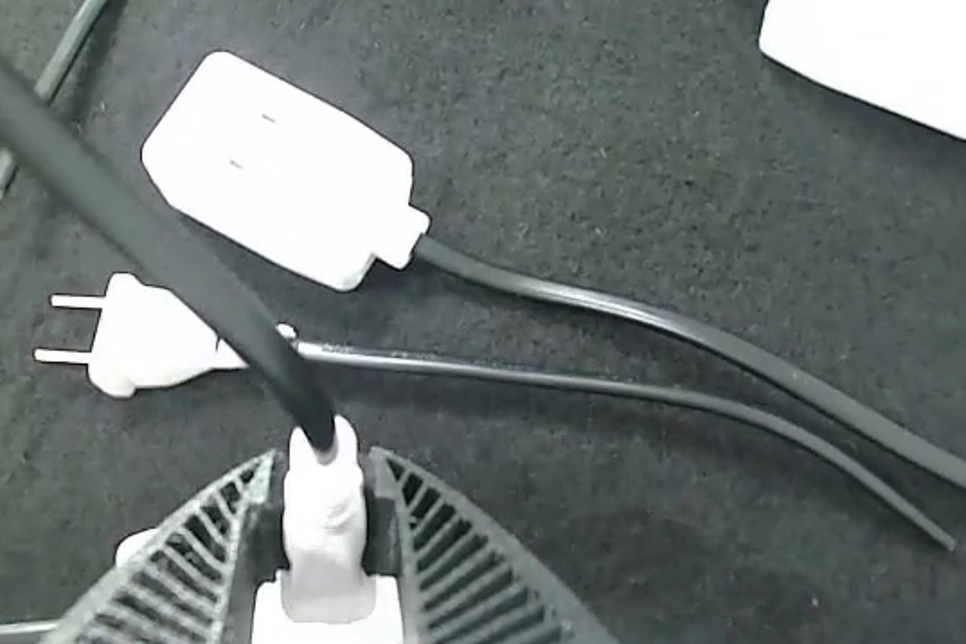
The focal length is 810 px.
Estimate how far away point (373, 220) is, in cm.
15.5
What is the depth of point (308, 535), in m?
0.116
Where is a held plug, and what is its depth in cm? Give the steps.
Pixel: (322, 518)
Edge pixels: (283, 525), (365, 517)
Size in the image = sqrt((365 - 283)**2 + (525 - 517)**2) = 82 px
Real size ~ 1.2 cm
Distance from the camera = focal length * real size / size in the image = 810 * 1.2 / 82 = 11.9 cm
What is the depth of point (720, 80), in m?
0.168
